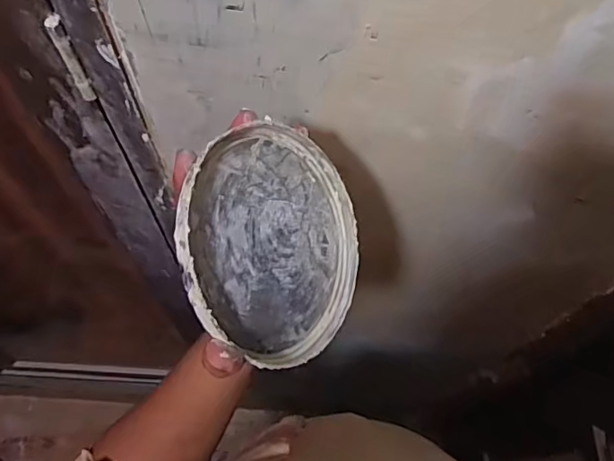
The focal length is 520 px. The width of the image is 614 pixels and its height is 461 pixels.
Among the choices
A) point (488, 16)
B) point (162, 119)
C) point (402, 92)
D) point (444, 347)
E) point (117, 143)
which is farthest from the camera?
point (444, 347)

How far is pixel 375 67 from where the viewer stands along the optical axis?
390 mm

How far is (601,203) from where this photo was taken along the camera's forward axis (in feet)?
1.803

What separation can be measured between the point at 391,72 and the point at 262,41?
0.331 feet

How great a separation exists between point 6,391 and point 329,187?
1.793 meters

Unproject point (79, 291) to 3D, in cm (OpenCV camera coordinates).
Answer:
(-88.8, 23.9, 198.1)

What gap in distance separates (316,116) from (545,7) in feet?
0.608

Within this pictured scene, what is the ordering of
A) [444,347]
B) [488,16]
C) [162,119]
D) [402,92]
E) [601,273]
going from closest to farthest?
[488,16], [402,92], [162,119], [601,273], [444,347]

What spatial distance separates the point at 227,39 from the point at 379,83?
12.3 cm

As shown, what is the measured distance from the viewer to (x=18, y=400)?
1728 millimetres

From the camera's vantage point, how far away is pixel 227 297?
0.304 metres

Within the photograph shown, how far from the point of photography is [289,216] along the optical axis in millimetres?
352

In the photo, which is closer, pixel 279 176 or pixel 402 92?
pixel 279 176

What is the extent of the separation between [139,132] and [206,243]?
0.228 m

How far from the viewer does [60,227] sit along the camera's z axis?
1874mm

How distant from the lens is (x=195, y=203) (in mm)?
293

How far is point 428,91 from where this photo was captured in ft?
1.339

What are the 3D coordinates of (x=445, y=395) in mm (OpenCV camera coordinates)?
(321, 386, 1236)

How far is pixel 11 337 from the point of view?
1915mm

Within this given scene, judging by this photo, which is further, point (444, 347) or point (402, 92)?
point (444, 347)

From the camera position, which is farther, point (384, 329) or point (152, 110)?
point (384, 329)

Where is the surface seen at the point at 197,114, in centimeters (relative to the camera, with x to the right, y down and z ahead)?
(-9.6, -10.2, 44.5)

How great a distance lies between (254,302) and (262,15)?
19.8 centimetres
